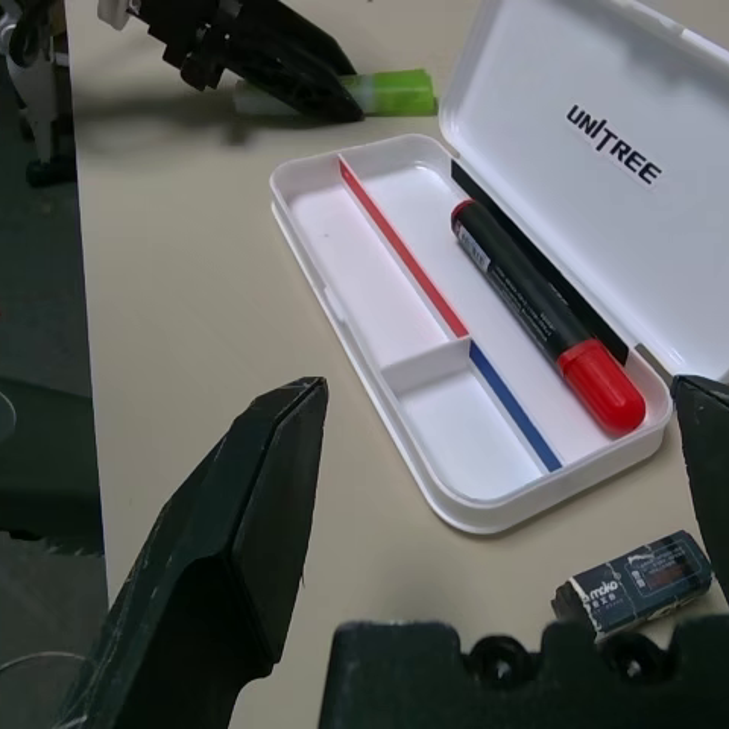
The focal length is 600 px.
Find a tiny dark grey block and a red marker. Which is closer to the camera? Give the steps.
Tiny dark grey block: at (641, 577), depth ≈ 15.8 cm
Red marker: at (547, 304), depth ≈ 22.1 cm
Comparison: 15.8 < 22.1
Closer to the camera: tiny dark grey block
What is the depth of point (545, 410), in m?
0.205
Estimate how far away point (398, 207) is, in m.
0.278
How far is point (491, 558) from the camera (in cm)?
17.4
